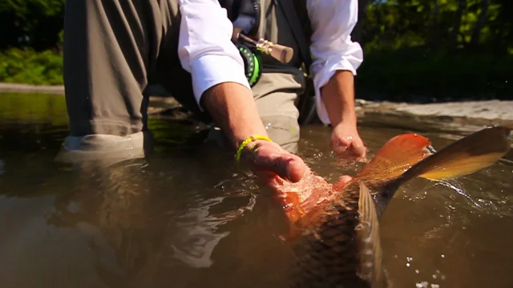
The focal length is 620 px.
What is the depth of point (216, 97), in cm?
136.0
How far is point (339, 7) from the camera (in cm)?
177.7
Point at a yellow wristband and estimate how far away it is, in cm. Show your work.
Pixel: (248, 141)
Opposite edges: (237, 151), (263, 135)
Apparent span = √((263 − 237)² + (151 − 135)²) = 31 px
True span ≈ 6.0 cm
Depth = focal length × true span / apparent span = 620 × 6.0 / 31 = 120.0 cm
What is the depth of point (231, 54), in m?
1.417
